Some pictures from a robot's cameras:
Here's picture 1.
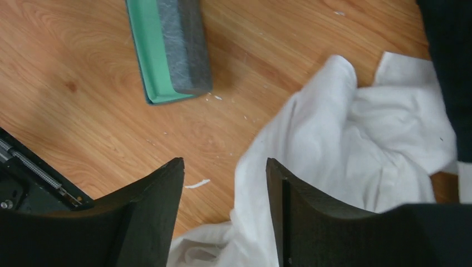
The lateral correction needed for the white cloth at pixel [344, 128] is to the right.
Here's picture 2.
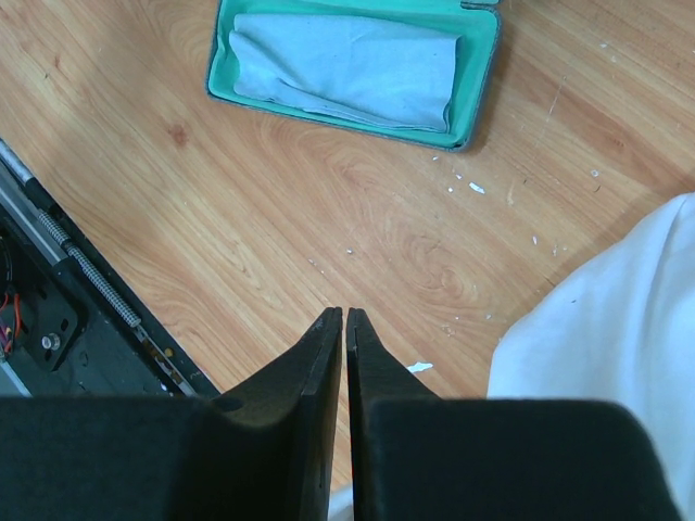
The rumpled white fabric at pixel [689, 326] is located 11.1 centimetres from the end effector's fingertips.
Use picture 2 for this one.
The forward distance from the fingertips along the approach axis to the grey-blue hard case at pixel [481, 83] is 11.9 centimetres.
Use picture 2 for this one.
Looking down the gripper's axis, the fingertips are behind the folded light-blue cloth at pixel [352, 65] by 15.6 centimetres.
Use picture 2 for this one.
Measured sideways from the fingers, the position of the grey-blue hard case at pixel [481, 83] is 6.0 centimetres to the right.
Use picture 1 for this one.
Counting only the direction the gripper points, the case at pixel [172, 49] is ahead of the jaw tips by 9.2 centimetres.
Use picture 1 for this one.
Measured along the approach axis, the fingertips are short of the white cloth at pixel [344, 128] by 4.5 centimetres.
